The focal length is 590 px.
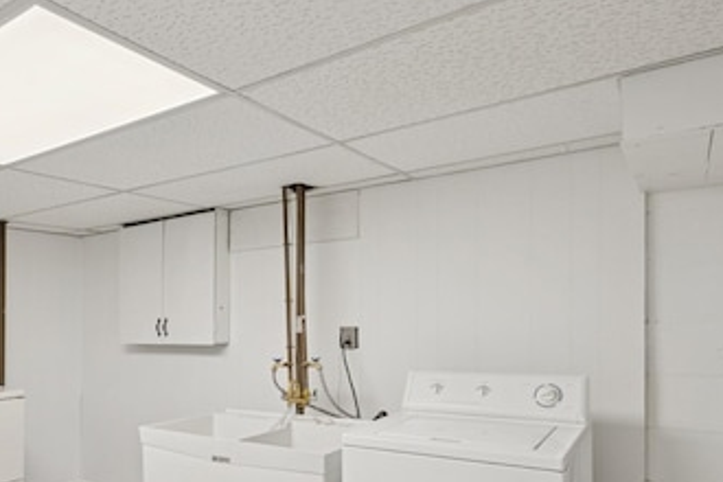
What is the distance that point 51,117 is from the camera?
201 cm

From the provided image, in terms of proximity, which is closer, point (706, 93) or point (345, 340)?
point (706, 93)

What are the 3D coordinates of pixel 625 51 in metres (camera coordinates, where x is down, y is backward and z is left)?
(-0.47, -1.74, -0.67)

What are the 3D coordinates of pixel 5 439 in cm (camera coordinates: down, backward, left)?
(108, -287, 196)

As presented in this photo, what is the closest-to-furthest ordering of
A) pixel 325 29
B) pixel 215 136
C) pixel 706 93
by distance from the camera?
pixel 325 29 < pixel 706 93 < pixel 215 136

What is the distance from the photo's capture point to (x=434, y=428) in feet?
6.87

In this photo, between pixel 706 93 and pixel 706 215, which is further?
pixel 706 215

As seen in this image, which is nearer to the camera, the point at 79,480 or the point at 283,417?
the point at 283,417

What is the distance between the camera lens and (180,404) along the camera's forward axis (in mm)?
3611

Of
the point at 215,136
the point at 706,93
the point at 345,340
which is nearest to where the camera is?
the point at 706,93

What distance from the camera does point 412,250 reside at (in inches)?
117

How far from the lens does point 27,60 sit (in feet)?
5.34

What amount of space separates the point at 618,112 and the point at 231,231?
2.16 m

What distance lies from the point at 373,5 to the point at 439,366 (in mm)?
1848

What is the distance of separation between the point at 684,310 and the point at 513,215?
2.48 ft

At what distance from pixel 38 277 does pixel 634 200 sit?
3678 millimetres

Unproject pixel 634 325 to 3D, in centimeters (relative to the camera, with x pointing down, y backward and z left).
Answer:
(36, -248, -106)

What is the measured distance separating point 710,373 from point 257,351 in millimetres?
2158

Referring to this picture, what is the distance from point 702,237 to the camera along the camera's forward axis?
8.04 ft

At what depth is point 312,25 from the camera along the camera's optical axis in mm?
1452

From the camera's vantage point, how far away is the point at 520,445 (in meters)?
1.78

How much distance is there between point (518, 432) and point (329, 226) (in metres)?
1.56

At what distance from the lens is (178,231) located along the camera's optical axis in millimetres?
3572
